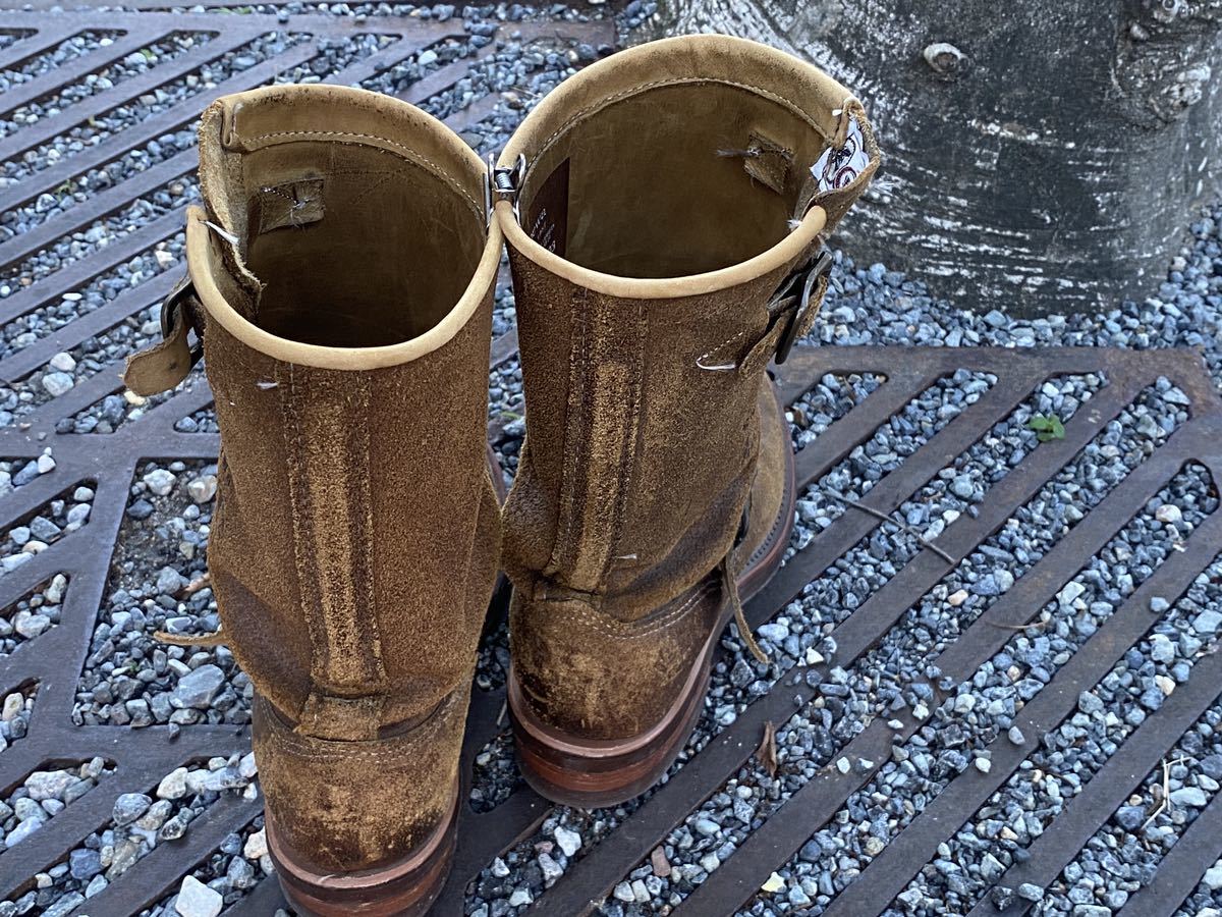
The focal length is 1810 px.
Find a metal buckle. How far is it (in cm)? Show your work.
Location: (802, 302)
Edge pixels: (775, 362), (824, 249)
Span in the image = √((824 - 775)² + (362 - 249)²) = 123 px
Real span ≈ 4.5 cm
Depth = focal length · real span / span in the image = 1810 · 4.5 / 123 = 66.2 cm
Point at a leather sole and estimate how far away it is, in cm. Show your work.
Location: (664, 740)
Edge pixels: (550, 799), (795, 483)
Span in the image = √((795 - 550)² + (799 - 483)²) = 400 px
Real span ≈ 16.7 cm
Depth = focal length · real span / span in the image = 1810 · 16.7 / 400 = 75.6 cm
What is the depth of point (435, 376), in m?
0.579
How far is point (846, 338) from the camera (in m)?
0.984
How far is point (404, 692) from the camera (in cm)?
65.7
